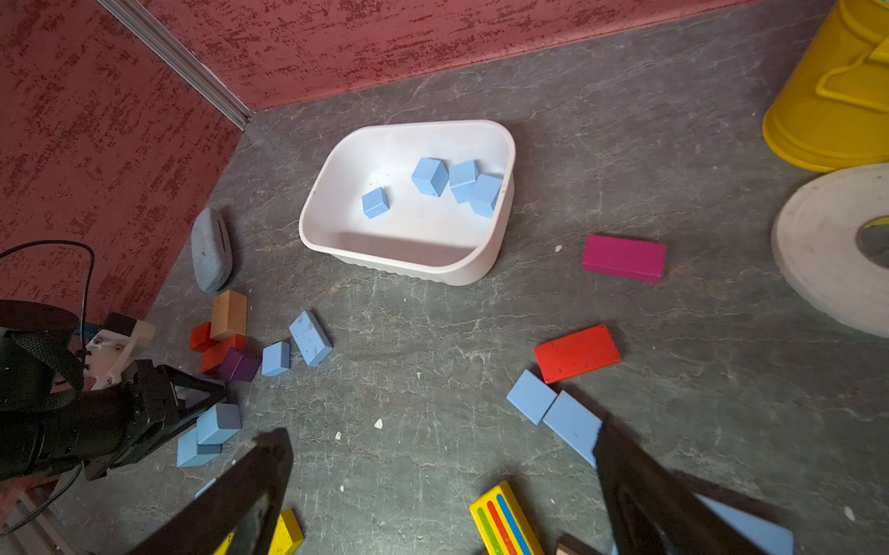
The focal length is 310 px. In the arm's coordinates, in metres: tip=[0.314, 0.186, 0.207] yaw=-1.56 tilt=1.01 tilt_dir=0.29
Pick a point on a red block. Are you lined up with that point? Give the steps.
Red block: at (585, 351)
Where the gripper would land if lowered vertically: (534, 449)
Offset right in the picture ≈ 0.051 m
Offset up in the picture ≈ 0.065 m
Picture right, in the arm's axes = (cos(yaw), sin(yaw)) = (cos(-1.56), sin(-1.56)) = (0.011, -1.000)
Picture up, in the arm's axes = (-sin(yaw), cos(yaw)) = (1.000, 0.011)
Move = offset right · picture right + offset up · picture up = 0.051 · (0.011, -1.000) + 0.065 · (1.000, 0.011) = (0.066, -0.050) m
New position = tip + move = (0.314, 0.186) + (0.066, -0.050) = (0.380, 0.136) m
Length of the move = √(0.066² + (-0.050)²) = 0.083 m
Lined up (within 0.02 m)? 0.083 ≥ 0.02, so no
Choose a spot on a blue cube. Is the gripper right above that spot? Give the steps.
Blue cube: at (430, 174)
Where the gripper would land if lowered vertically: (534, 449)
Offset right in the picture ≈ -0.078 m
Offset up in the picture ≈ 0.265 m
Picture right, in the arm's axes = (cos(yaw), sin(yaw)) = (cos(-1.56), sin(-1.56)) = (0.011, -1.000)
Picture up, in the arm's axes = (-sin(yaw), cos(yaw)) = (1.000, 0.011)
Move = offset right · picture right + offset up · picture up = -0.078 · (0.011, -1.000) + 0.265 · (1.000, 0.011) = (0.264, 0.081) m
New position = tip + move = (0.314, 0.186) + (0.264, 0.081) = (0.578, 0.267) m
Length of the move = √(0.264² + 0.081²) = 0.276 m
Lined up (within 0.02 m)? 0.276 ≥ 0.02, so no
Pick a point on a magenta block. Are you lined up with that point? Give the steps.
Magenta block: at (628, 259)
Where the gripper would land if lowered vertically: (534, 449)
Offset right in the picture ≈ 0.097 m
Offset up in the picture ≈ 0.135 m
Picture right, in the arm's axes = (cos(yaw), sin(yaw)) = (cos(-1.56), sin(-1.56)) = (0.011, -1.000)
Picture up, in the arm's axes = (-sin(yaw), cos(yaw)) = (1.000, 0.011)
Move = offset right · picture right + offset up · picture up = 0.097 · (0.011, -1.000) + 0.135 · (1.000, 0.011) = (0.136, -0.096) m
New position = tip + move = (0.314, 0.186) + (0.136, -0.096) = (0.450, 0.090) m
Length of the move = √(0.136² + (-0.096)²) = 0.166 m
Lined up (within 0.02 m)? 0.166 ≥ 0.02, so no
